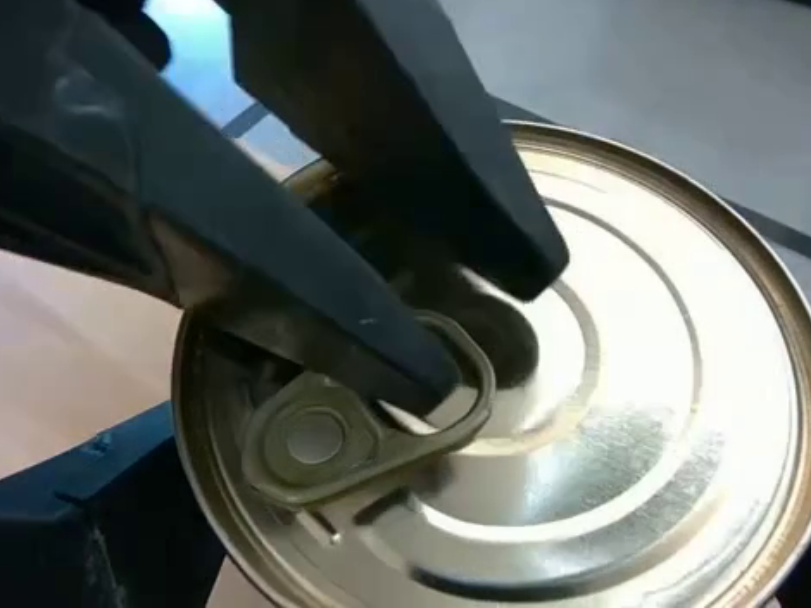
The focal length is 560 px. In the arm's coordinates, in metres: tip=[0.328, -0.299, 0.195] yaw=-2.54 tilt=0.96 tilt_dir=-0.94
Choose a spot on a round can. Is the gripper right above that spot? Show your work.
Round can: at (632, 494)
Spot straight below the gripper: (493, 390)
Offset right in the picture: about 0.014 m
Offset up in the picture: about -0.028 m
Picture right, in the arm's axes = (cos(yaw), sin(yaw)) = (cos(-2.54), sin(-2.54)) = (-0.824, -0.566)
Picture up, in the arm's axes = (-sin(yaw), cos(yaw)) = (0.566, -0.824)
Move = offset right * picture right + offset up * picture up = 0.014 * (-0.824, -0.566) + (-0.028) * (0.566, -0.824) = (-0.027, 0.015) m
New position = tip + move = (0.328, -0.299) + (-0.027, 0.015) = (0.301, -0.284) m
Length of the move = sqrt((-0.027)^2 + 0.015^2) = 0.031 m
Lined up (within 0.02 m)? 0.031 >= 0.02, so no
